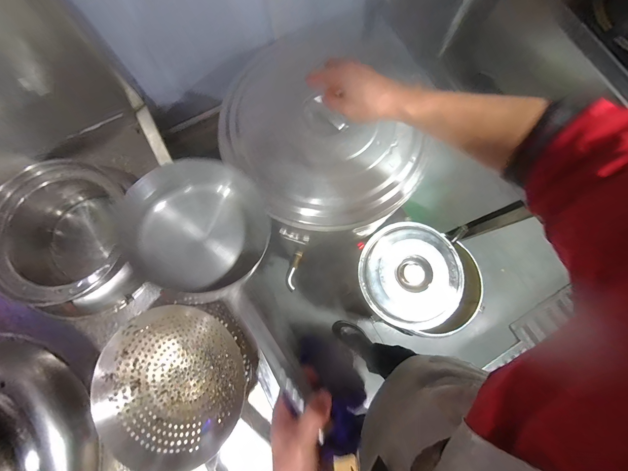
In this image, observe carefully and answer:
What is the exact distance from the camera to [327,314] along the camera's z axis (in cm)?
135.3

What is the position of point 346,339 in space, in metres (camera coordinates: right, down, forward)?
(0.161, 0.508, 1.299)

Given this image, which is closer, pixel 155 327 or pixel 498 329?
pixel 155 327

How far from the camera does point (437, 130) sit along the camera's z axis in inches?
13.91

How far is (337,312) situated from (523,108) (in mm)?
1181

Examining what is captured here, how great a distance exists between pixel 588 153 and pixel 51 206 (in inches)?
38.15

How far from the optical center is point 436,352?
4.930 feet

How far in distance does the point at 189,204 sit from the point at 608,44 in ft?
2.692

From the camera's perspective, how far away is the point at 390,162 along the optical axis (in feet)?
2.078

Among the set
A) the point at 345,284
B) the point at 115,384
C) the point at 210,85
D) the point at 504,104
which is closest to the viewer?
the point at 504,104

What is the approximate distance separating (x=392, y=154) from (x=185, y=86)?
25.84 inches

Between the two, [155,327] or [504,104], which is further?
[155,327]

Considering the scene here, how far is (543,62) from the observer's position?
28.24 inches

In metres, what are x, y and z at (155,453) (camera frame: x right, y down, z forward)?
(-0.304, 0.418, 0.512)

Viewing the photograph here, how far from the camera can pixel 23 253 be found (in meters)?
0.599

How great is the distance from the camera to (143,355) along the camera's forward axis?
22.49 inches

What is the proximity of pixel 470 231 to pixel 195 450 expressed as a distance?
1015mm

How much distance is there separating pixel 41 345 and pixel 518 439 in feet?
2.829

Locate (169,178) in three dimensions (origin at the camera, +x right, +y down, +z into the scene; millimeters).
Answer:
(-186, -73, 343)

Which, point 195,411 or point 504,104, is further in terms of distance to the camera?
point 195,411

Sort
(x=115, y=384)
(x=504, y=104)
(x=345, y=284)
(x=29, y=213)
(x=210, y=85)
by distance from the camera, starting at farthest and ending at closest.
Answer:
(x=345, y=284) → (x=210, y=85) → (x=29, y=213) → (x=115, y=384) → (x=504, y=104)

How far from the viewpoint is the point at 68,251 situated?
671 millimetres

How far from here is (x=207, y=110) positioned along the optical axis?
2.961 ft
